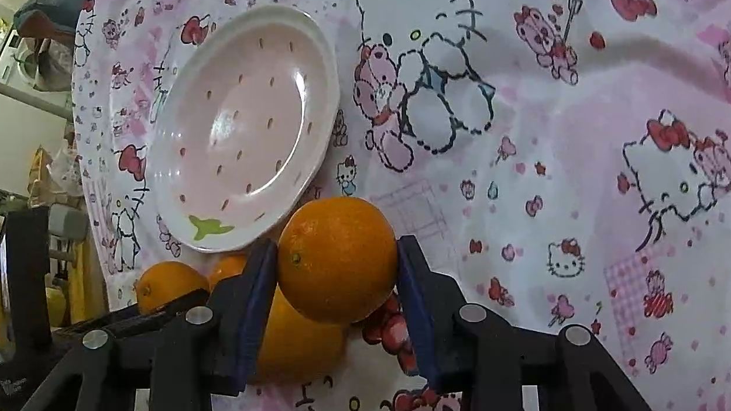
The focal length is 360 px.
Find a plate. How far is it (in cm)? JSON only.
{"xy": [244, 124], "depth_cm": 28.9}
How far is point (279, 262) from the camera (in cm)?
11.6
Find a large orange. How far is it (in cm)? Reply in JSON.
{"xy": [338, 242], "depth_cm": 10.9}
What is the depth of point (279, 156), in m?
0.258
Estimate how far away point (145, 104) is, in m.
0.369
